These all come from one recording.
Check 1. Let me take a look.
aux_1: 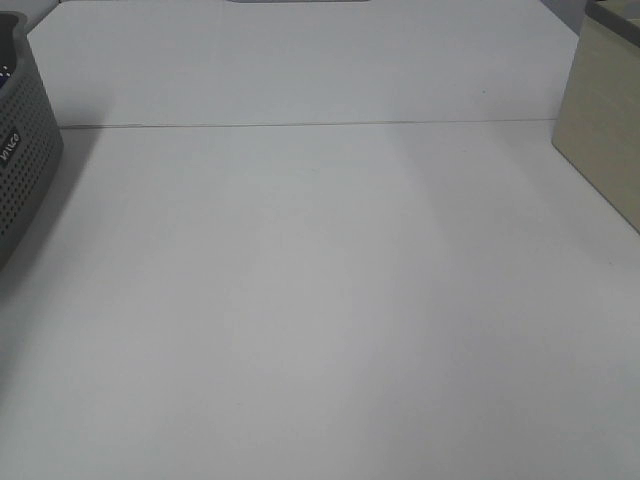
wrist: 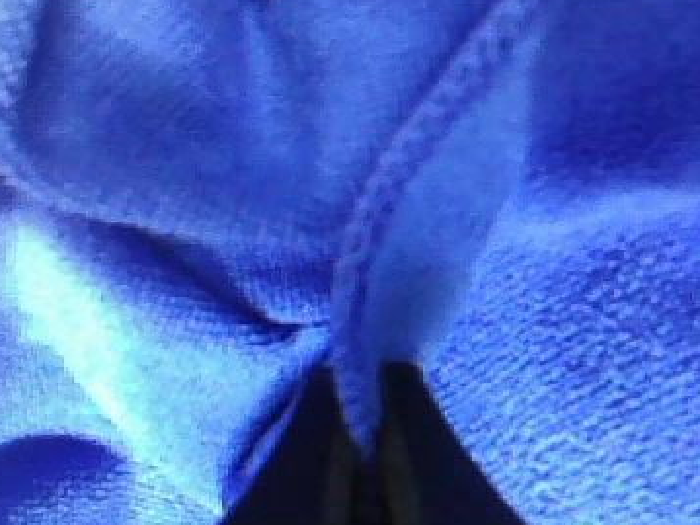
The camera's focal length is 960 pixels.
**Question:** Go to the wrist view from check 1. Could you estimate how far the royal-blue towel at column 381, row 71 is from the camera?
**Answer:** Around 9.9 centimeters

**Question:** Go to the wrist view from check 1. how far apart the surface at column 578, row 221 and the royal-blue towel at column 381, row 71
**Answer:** Around 3.1 centimeters

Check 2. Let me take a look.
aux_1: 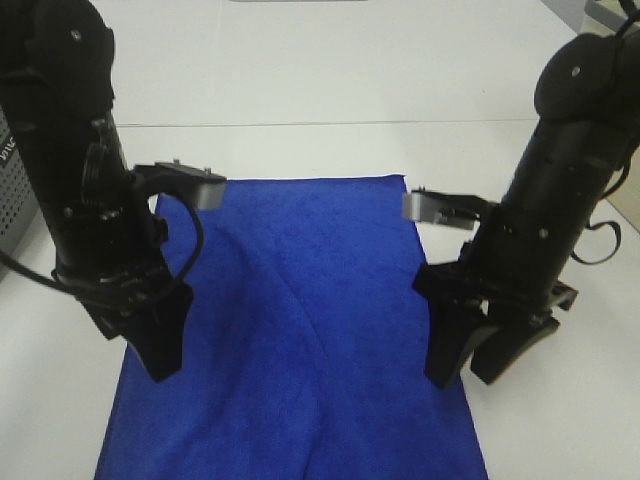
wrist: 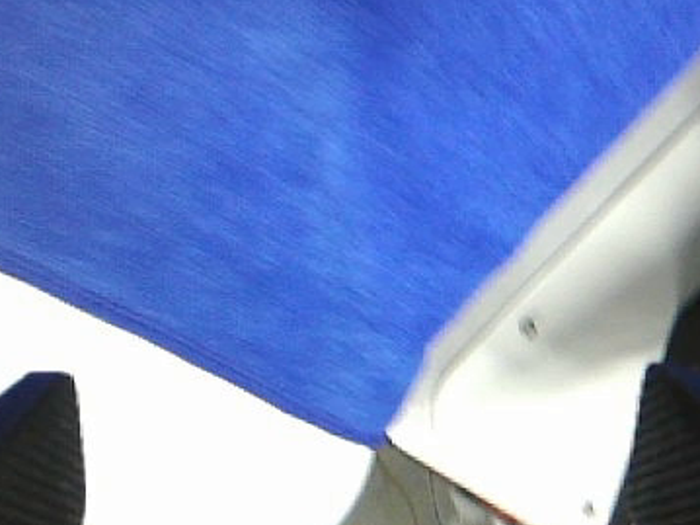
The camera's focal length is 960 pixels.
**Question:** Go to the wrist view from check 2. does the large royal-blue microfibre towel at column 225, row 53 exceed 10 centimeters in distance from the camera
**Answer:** Yep

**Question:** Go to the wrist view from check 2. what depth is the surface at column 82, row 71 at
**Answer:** Around 18.2 centimeters

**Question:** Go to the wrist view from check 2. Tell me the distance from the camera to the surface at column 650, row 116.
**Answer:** Around 21.9 centimeters

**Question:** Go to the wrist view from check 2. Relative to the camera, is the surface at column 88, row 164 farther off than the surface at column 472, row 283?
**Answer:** Nope

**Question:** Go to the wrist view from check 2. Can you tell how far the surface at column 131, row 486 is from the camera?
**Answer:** Around 23.7 centimeters

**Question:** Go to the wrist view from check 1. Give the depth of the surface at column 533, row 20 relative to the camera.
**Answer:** Around 9.4 centimeters

